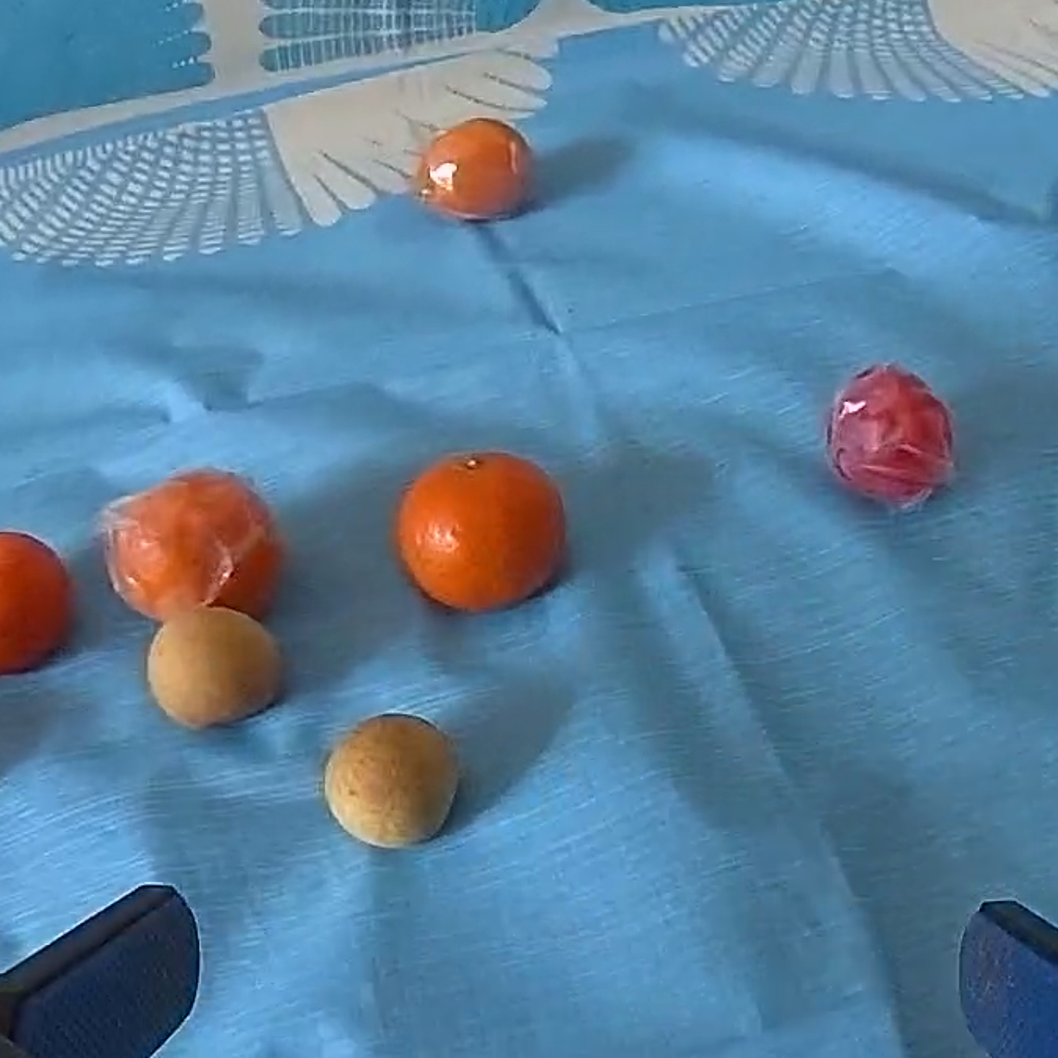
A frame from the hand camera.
Kindly provide the distance between the pinkish wrapped fruit located at 890,434 and the small wrapped mandarin located at 474,170. I need it in mm. A rough figure will do. Spell it out.
Answer: One hundred eighty-six millimetres
depth of the small wrapped mandarin located at 474,170
I need it in mm. A rough figure will do. Spell it out.
Answer: Three hundred seventy millimetres
Quick check: the pinkish wrapped fruit located at 890,434 wider than 20 millimetres?
Answer: Yep
